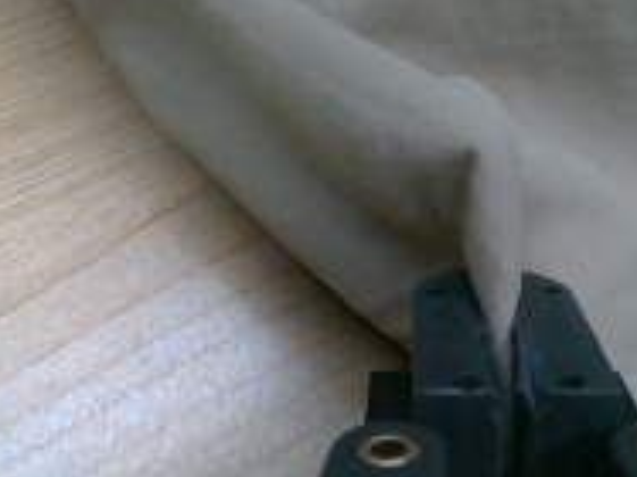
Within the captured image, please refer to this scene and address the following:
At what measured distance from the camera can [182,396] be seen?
0.128 meters

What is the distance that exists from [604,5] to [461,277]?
73 millimetres

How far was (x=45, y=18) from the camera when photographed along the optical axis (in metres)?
0.172

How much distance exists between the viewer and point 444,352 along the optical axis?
84 millimetres

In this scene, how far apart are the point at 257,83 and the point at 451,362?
57 millimetres

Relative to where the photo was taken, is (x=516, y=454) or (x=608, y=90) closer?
(x=516, y=454)

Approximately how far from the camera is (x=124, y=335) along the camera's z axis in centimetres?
13.4

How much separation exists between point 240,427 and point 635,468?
0.075m

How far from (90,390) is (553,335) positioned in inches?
3.14

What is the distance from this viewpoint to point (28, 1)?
0.174 meters

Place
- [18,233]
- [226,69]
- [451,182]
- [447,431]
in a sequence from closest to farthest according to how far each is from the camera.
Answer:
[447,431], [451,182], [226,69], [18,233]

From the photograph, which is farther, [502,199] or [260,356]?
[260,356]

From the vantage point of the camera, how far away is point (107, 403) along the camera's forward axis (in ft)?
0.417

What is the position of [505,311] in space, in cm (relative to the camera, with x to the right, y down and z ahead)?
(2.4, 1.0, 9.4)

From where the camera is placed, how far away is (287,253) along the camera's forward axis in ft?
0.471

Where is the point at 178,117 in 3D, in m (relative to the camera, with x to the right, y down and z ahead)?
(-0.024, -0.021, 0.137)

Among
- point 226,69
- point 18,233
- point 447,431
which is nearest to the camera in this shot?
point 447,431

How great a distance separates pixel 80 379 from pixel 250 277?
34mm

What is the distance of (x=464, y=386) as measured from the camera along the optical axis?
0.260 feet

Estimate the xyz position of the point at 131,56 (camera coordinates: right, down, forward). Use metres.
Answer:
(-0.033, -0.033, 0.142)

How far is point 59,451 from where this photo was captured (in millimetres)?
123

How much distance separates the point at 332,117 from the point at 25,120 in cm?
7.8

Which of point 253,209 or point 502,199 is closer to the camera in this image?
point 502,199
